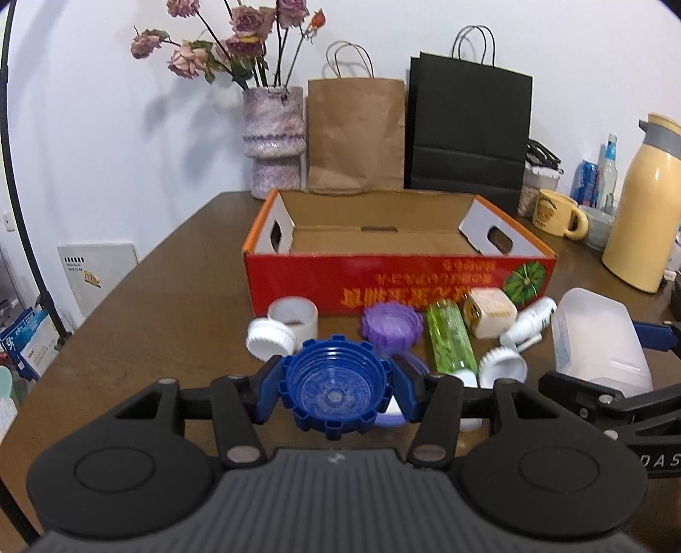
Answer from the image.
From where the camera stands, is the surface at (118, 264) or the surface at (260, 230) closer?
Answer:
That's the surface at (260, 230).
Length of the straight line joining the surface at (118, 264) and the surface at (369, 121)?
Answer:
~89.3 cm
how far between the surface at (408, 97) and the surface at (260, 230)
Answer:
49.7 cm or so.
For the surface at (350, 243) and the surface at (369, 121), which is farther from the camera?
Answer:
The more distant is the surface at (369, 121).
